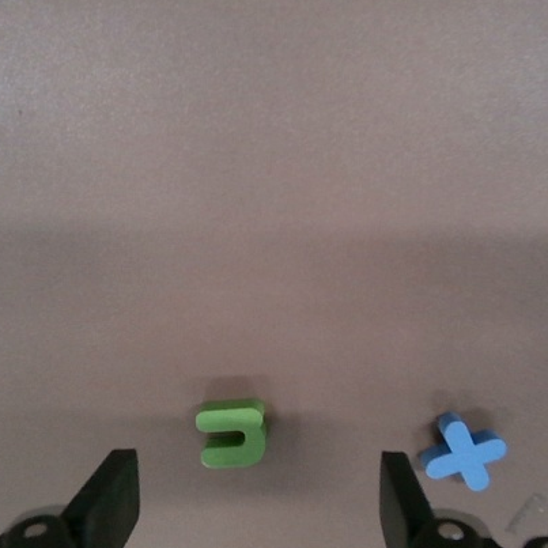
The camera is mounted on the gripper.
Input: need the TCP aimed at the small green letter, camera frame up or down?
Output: up
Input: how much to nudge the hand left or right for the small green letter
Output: left: 0.4 in
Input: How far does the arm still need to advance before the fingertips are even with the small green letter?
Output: 0.9 in
